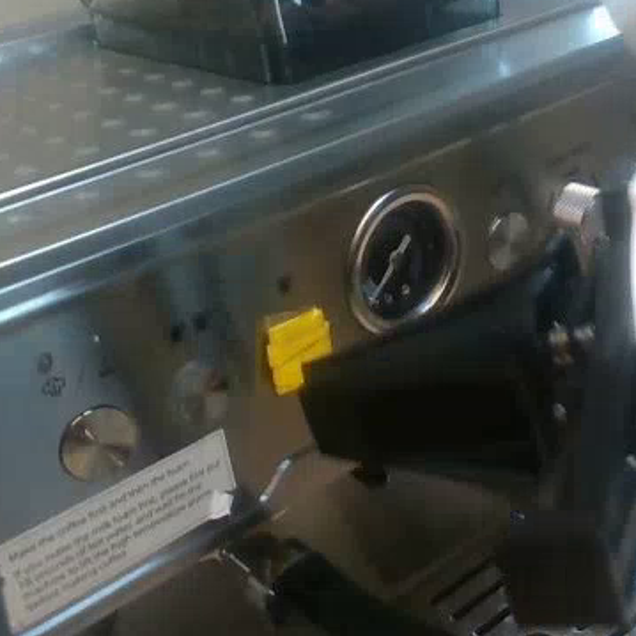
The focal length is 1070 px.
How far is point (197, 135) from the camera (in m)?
0.299
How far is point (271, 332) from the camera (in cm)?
28.1
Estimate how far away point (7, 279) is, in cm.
23.4
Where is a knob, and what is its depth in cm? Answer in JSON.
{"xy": [103, 436], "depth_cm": 25.9}
